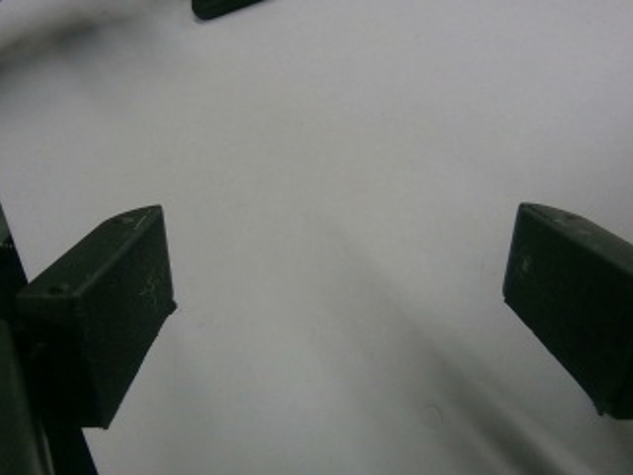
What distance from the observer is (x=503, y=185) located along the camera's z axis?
6.96 inches

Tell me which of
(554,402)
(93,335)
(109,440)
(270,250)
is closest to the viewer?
(93,335)

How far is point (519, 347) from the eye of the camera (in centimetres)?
14.0

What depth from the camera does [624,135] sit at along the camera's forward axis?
177 millimetres

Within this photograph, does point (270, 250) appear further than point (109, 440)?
Yes

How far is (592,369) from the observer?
0.079 metres

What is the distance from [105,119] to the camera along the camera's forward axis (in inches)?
10.79

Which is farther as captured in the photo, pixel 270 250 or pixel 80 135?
pixel 80 135

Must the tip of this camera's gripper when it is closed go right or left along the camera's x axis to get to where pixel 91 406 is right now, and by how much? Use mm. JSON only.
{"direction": "left", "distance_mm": 43}

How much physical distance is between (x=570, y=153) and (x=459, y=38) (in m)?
0.100

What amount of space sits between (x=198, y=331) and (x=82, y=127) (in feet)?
0.604

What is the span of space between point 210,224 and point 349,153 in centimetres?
7.4

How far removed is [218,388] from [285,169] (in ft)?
0.349

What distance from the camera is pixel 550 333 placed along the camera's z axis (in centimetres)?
8.9

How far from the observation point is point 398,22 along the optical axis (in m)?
0.261

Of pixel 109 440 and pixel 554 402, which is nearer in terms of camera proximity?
pixel 554 402

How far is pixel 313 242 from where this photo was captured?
183mm

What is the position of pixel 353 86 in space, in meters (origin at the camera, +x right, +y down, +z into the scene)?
(0.020, -0.083, 0.236)

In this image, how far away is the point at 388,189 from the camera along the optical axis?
189mm

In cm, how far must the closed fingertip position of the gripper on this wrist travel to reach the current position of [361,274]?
5.8

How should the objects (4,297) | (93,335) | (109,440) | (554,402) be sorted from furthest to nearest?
(4,297)
(109,440)
(554,402)
(93,335)

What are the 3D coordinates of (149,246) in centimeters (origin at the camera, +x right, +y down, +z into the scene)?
(-3.5, 0.2, 8.9)

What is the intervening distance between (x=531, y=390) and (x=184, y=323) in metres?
0.127

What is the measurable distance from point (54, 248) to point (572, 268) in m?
0.228

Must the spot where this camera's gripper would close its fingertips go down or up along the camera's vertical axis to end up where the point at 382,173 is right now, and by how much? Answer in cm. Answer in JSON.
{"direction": "up", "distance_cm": 3.6}

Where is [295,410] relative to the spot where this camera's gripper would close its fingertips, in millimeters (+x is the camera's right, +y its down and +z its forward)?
(-14, 52, 32)

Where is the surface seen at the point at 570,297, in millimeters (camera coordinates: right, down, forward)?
(49, 12, 83)
